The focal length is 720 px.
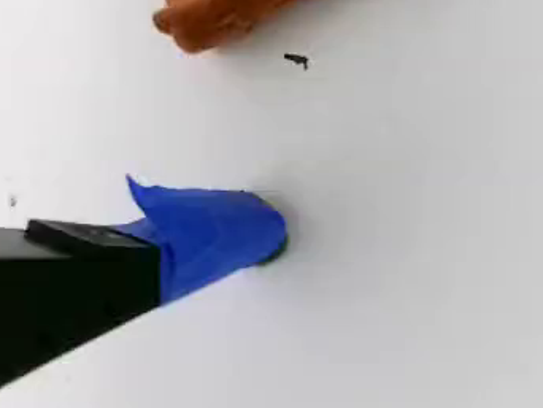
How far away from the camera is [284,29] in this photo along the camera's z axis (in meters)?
0.201

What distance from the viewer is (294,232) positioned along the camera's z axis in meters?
0.201

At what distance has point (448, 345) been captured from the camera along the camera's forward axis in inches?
7.03

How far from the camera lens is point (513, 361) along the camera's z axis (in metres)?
0.170

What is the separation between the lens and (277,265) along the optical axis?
20.4 cm
